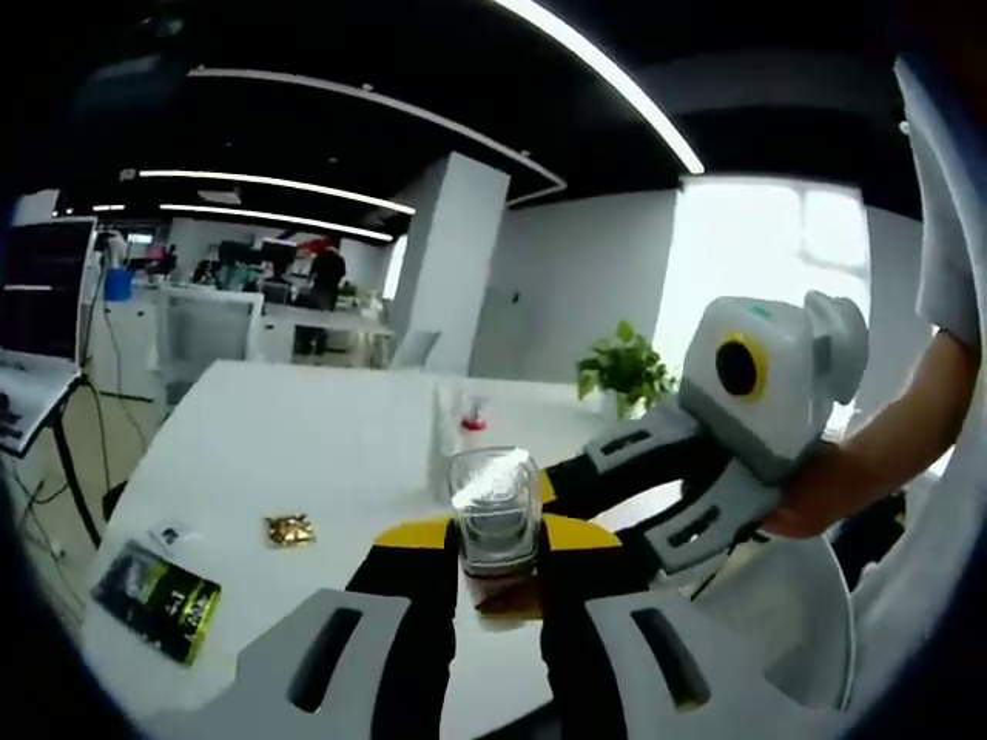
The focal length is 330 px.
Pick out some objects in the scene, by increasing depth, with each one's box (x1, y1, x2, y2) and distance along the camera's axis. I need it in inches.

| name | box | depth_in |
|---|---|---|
| gold wrapped candy | [265, 515, 315, 547] | 12.3 |
| green potted plant | [577, 321, 677, 419] | 43.5 |
| white office chair | [389, 330, 440, 370] | 76.0 |
| black computer monitor | [217, 240, 256, 265] | 142.2 |
| black computer monitor | [261, 240, 296, 274] | 151.9 |

